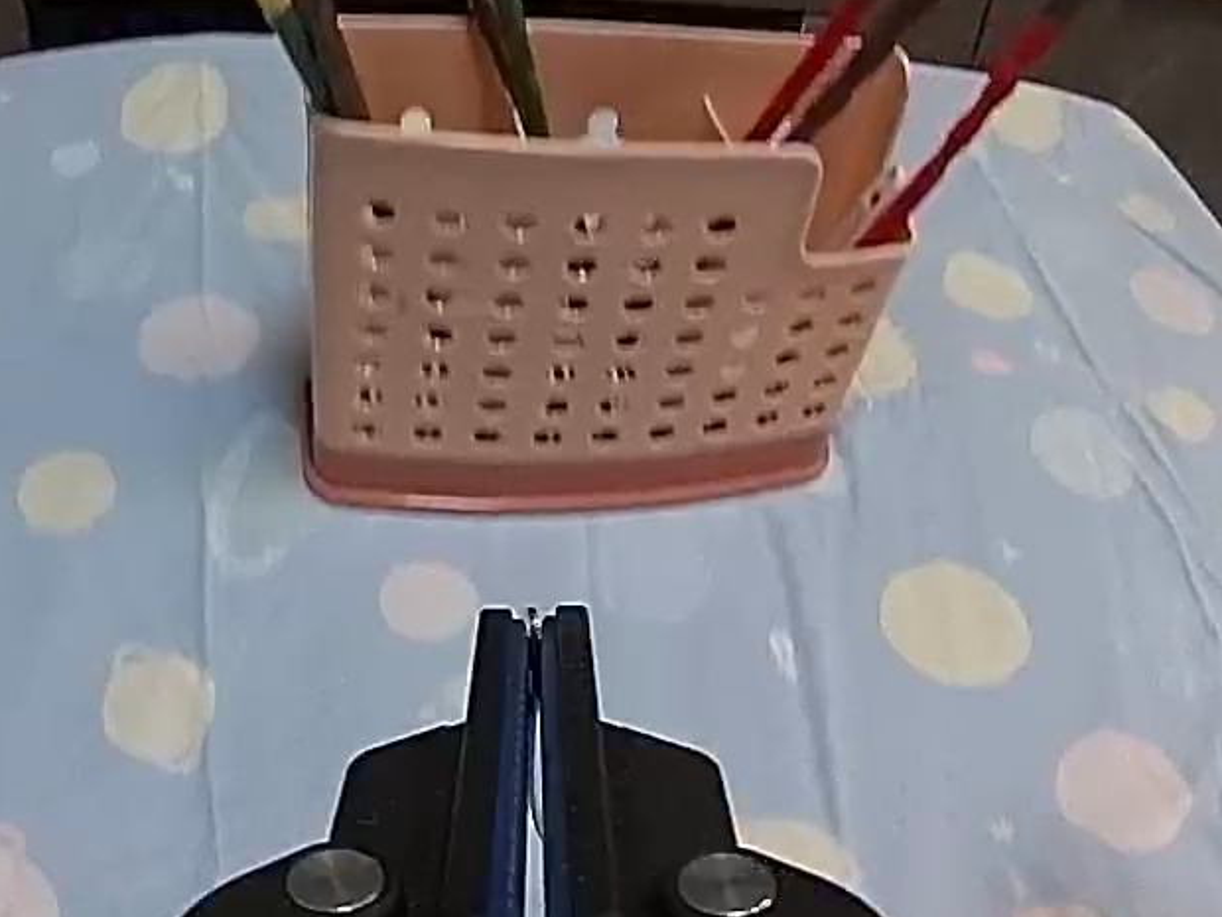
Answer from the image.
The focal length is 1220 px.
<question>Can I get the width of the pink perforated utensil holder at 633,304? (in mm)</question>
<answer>~177 millimetres</answer>
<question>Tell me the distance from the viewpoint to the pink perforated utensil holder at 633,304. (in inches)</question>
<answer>~13.9 inches</answer>
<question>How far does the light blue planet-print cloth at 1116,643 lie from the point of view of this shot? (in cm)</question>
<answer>~37.9 centimetres</answer>
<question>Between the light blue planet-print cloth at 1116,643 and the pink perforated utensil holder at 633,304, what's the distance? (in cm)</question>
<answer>~21.2 centimetres</answer>
